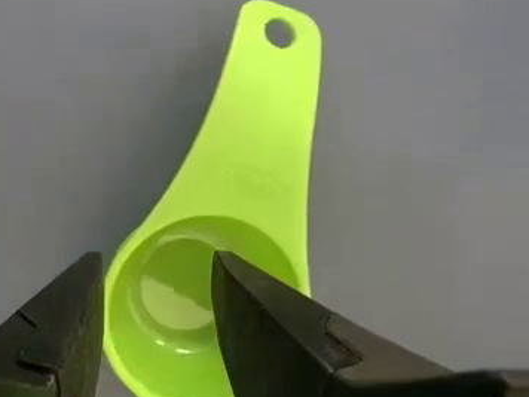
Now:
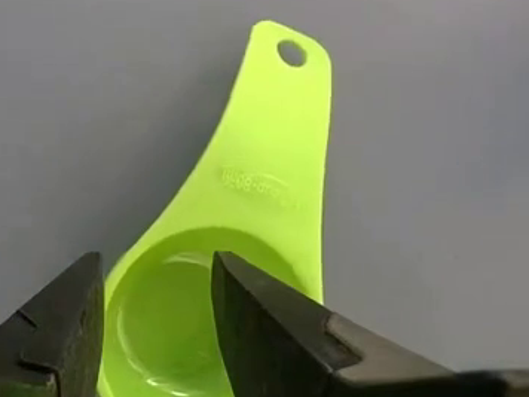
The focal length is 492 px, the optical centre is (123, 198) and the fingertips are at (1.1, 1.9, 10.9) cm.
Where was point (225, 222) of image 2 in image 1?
[219, 211]
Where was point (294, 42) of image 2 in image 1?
[284, 20]
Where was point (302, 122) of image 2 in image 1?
[289, 106]
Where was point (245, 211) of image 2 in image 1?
[238, 200]
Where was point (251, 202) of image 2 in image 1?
[243, 191]
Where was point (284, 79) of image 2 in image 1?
[272, 62]
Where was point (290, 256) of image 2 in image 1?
[280, 241]
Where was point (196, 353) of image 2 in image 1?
[201, 312]
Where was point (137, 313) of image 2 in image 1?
[144, 285]
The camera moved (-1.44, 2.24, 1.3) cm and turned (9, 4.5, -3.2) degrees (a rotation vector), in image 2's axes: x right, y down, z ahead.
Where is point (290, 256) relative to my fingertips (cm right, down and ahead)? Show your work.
Same point in image 1: (280, 241)
Lens distortion: small
Corrected for the turn = (280, 241) rotated by (-9, -4.5, 3.2) degrees = (237, 327)
Disparity in y = 327 - 256 = 71 px
Pixels from centre = 327 - 198 = 129 px
Depth = (focal length * move down - pixels from centre * move ahead) / disparity = (492 * 2.24 - 129 * 1.3) / 71 = (1102.08 - 167.7) / 71 = 934.38 / 71 = 13.2 cm
Right of the camera = (x - centre x) * depth / focal length = (290 - 123) * 13.2 / 492 = 4.5 cm
Down from the camera = (y - centre y) * depth / focal length = (256 - 198) * 13.2 / 492 = 1.6 cm
Offset = (right, down, depth) - fingertips = (4.5, 1.6, 13.2) - (1.1, 1.9, 10.9) = (3.4, -0.3, 2.3) cm
Is that point where the fingertips would close? no
